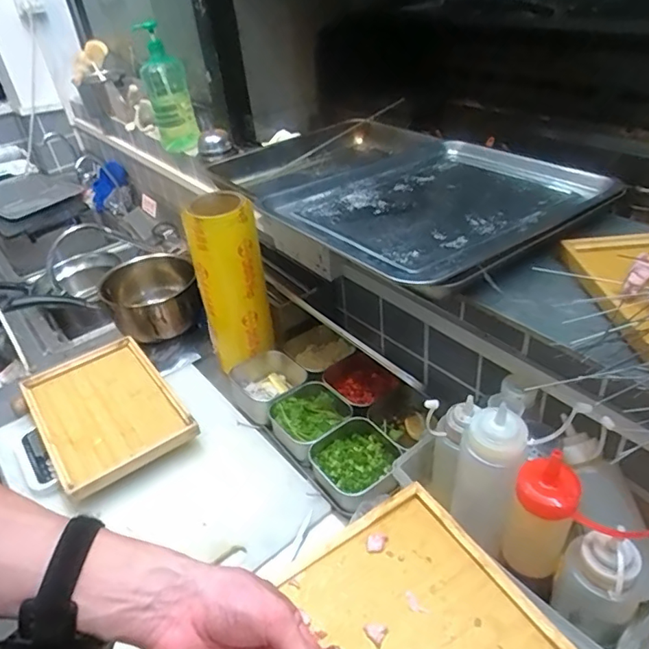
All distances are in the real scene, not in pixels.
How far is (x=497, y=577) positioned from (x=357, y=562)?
13.7 cm

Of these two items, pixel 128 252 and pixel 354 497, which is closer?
pixel 354 497

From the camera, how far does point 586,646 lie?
0.47 m

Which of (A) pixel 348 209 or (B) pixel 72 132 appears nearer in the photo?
(A) pixel 348 209

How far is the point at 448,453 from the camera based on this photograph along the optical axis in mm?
708

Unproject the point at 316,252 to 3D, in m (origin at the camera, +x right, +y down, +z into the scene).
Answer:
(-0.013, -0.119, 0.879)

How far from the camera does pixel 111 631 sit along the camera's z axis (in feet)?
1.16

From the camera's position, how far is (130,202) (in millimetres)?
1532

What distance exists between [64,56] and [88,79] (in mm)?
230

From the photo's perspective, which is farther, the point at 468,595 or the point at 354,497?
the point at 354,497

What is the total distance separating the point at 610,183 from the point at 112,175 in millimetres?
1388

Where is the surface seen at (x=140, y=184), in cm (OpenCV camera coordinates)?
(-53.9, -41.0, 155.7)

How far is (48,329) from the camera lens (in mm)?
1135

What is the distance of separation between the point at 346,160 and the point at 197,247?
0.41m

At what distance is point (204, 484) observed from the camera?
2.608 feet

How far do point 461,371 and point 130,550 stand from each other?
0.53 m

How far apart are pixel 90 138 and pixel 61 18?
363 millimetres

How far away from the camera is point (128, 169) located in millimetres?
1594

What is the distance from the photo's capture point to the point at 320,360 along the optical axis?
932mm

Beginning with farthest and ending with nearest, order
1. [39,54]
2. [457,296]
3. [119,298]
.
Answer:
[39,54], [119,298], [457,296]

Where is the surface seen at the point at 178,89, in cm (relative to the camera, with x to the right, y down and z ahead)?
(-33.2, -53.3, 120.3)

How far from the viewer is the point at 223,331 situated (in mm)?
870

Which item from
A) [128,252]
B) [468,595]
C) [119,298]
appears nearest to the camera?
[468,595]
